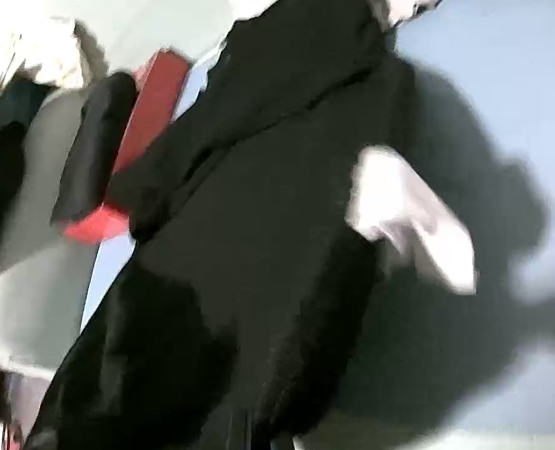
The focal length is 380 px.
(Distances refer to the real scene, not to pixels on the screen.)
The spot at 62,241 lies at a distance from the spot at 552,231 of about 0.798 meters.
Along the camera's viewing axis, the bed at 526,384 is 0.170 meters out.
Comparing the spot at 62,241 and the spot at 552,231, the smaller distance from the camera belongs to the spot at 552,231.
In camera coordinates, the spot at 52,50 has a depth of 0.683 meters.
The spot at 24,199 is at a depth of 0.686 meters.
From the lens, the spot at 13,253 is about 0.645 meters away.
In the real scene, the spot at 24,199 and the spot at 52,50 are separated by 0.340 meters, point to point.
